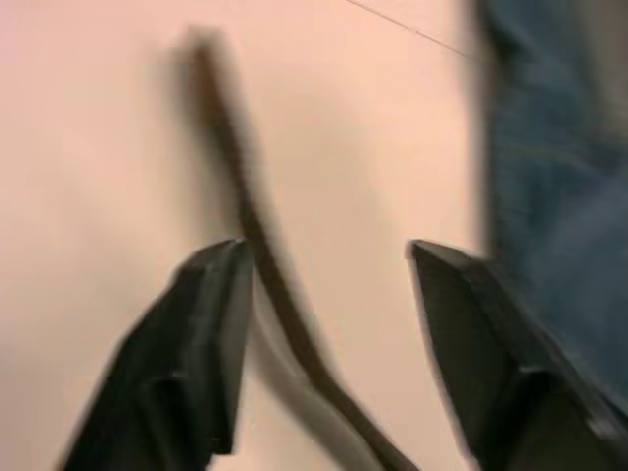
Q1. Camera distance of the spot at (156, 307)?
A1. 2.6 in

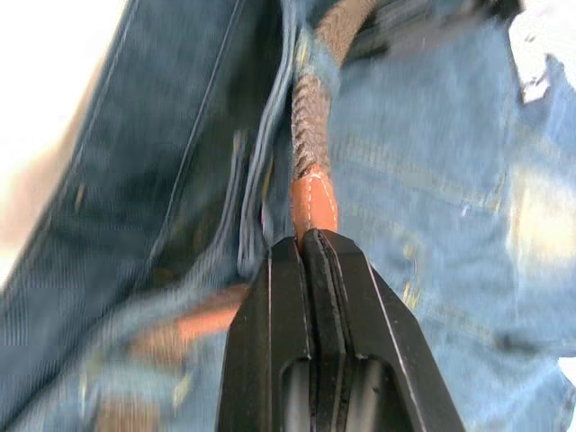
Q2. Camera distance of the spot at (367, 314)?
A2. 2.5 in

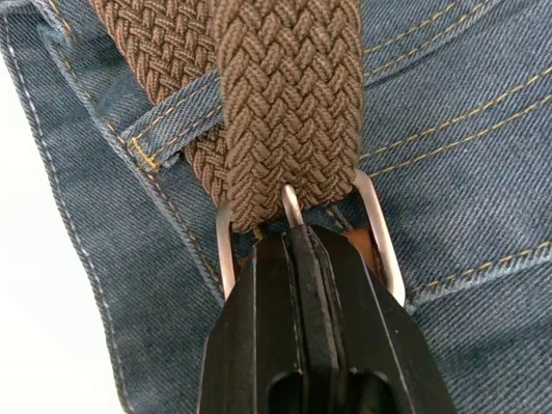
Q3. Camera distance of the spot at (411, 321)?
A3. 2.6 in

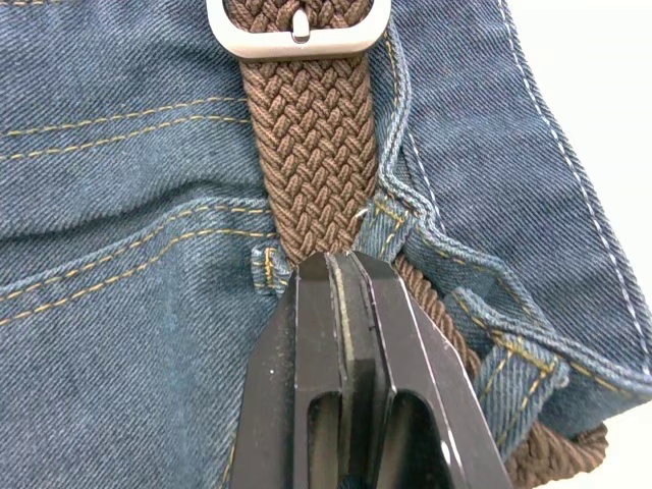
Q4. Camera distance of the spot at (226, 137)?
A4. 4.1 in

